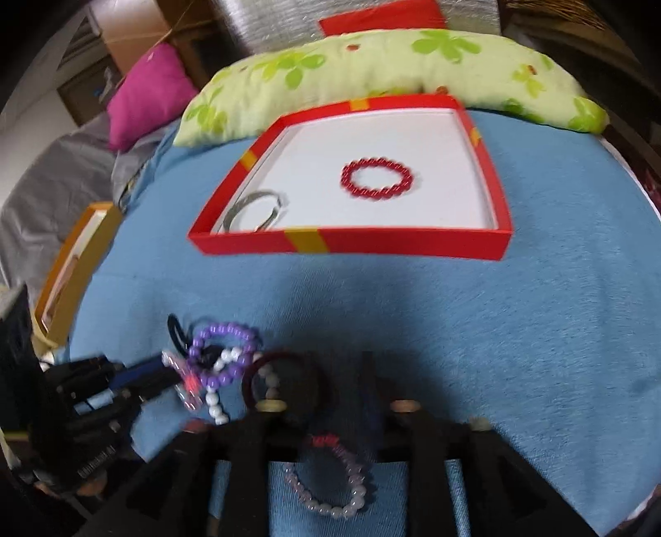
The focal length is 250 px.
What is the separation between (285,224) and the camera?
0.708ft

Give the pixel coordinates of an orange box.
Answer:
(74, 264)

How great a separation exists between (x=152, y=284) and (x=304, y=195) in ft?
0.691

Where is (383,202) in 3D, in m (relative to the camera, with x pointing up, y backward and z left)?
(0.074, -0.198, -0.040)

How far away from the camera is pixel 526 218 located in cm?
15.9

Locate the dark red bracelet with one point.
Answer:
[285,384]

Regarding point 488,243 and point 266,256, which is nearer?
point 488,243

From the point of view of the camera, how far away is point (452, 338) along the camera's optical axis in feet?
0.444

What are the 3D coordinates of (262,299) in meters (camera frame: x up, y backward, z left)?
(-0.006, -0.186, 0.054)

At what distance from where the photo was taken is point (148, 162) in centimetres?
50.0

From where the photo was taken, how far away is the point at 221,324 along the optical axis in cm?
17.9

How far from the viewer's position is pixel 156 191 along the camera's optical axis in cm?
43.6

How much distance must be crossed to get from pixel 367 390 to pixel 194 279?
8.20 inches

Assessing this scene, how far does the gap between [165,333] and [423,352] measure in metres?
0.225

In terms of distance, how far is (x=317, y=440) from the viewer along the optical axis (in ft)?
0.409

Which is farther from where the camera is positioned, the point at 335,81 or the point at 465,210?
the point at 335,81

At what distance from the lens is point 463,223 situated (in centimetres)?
16.9

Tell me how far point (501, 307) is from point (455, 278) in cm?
3.7

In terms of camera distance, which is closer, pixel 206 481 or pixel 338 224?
pixel 206 481
